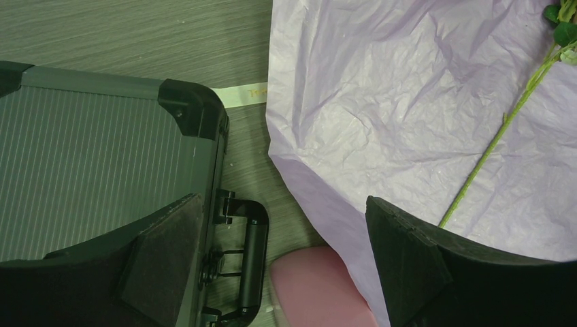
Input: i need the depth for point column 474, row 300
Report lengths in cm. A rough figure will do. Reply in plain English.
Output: From where the picture was taken, point column 474, row 300 is about 6 cm away.
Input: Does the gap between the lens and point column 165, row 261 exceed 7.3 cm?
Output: Yes
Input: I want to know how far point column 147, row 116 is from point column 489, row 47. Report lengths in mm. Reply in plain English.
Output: Point column 489, row 47 lies at a distance from point column 147, row 116 of about 436 mm.
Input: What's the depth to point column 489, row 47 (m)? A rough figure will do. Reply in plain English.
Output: Point column 489, row 47 has a depth from the camera of 0.40 m.
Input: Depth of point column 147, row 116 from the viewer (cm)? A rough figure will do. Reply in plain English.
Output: Point column 147, row 116 appears at a camera distance of 24 cm.
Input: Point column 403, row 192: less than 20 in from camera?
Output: Yes
